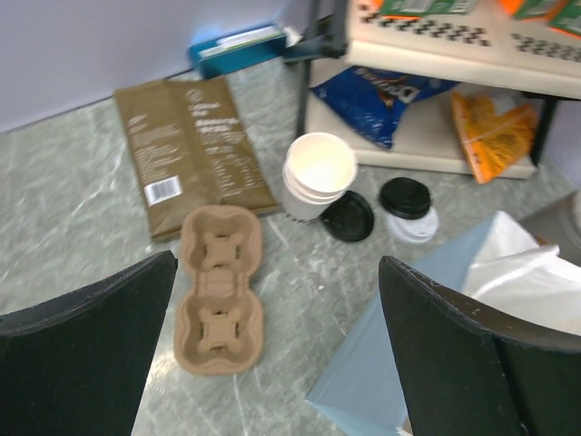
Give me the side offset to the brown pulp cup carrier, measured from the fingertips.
Left: 3.5 inches
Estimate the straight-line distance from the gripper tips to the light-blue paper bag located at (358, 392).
9.7 inches
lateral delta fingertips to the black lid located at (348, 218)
Right: 3.9 inches
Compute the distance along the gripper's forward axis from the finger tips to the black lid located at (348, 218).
11.5 inches
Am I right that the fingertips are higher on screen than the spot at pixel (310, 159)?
No
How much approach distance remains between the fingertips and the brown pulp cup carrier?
4.6 inches
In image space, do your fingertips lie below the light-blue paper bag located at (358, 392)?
No
